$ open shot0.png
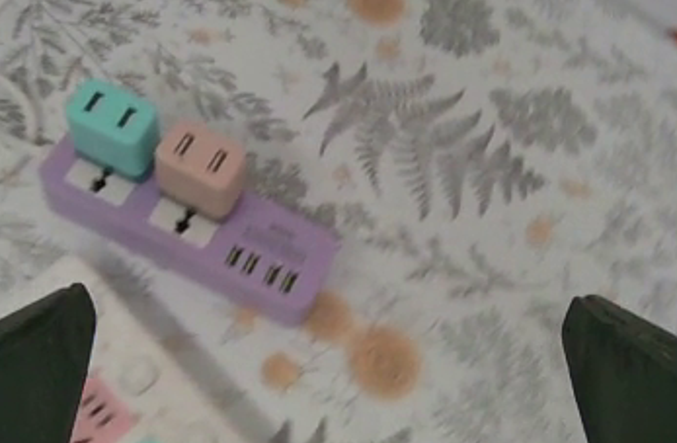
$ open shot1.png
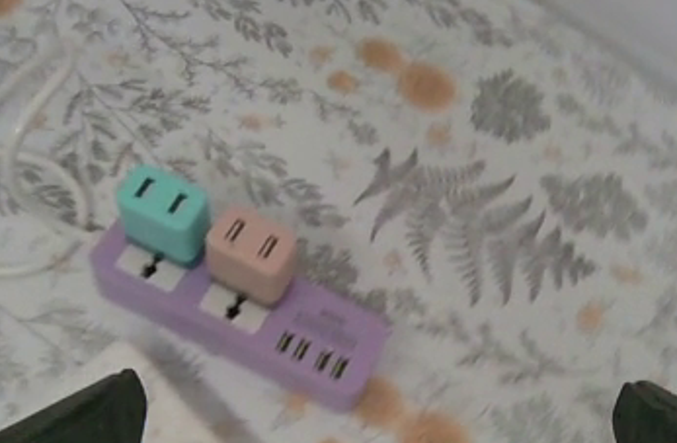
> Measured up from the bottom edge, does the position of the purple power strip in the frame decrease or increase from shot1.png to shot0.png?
Increase.
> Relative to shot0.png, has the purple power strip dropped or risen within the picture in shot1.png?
Dropped.
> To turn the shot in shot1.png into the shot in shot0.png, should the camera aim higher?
No.
